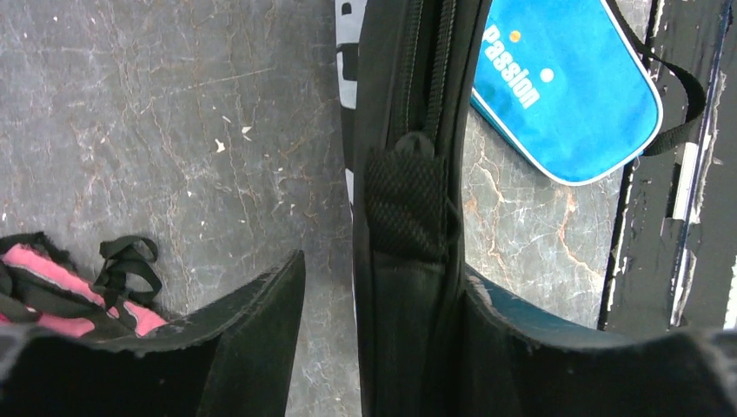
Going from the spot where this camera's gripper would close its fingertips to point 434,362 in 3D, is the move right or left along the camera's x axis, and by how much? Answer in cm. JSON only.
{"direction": "right", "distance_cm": 1.8}

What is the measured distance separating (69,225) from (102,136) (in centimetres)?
7.7

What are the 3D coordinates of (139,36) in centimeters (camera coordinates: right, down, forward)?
(-18.6, -13.7, 29.4)

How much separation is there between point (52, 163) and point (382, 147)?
12.98 inches

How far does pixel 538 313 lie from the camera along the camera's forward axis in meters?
0.084

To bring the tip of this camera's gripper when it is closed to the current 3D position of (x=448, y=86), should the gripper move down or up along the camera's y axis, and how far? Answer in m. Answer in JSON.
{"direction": "up", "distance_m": 0.048}

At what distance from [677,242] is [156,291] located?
1.507 ft

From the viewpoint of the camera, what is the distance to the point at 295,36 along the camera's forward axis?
30.3cm

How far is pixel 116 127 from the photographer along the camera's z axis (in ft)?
0.979

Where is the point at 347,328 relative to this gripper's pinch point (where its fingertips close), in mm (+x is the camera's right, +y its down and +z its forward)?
(-22, 85, 178)

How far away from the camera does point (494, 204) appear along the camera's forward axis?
32.7cm

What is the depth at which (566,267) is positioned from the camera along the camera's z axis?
1.107 ft

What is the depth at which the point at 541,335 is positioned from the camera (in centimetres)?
6.7

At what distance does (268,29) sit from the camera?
0.301m

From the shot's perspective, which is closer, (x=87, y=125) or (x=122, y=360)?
(x=122, y=360)

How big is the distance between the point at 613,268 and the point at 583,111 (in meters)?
0.148

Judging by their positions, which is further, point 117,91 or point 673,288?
point 673,288

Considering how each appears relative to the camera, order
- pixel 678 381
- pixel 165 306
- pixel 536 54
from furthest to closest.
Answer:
pixel 165 306 → pixel 536 54 → pixel 678 381

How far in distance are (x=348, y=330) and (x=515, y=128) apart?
221 mm

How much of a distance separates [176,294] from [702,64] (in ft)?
1.629

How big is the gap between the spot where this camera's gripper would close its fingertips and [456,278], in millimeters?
52

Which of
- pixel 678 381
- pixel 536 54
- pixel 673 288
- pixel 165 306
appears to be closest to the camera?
pixel 678 381

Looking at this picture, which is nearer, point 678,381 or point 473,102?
point 678,381

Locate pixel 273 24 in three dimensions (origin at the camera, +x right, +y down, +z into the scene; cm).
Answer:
(-8.2, -14.9, 30.1)

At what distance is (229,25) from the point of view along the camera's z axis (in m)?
0.299

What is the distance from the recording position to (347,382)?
0.331m

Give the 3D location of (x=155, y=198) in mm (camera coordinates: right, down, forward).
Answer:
(-179, -9, 305)
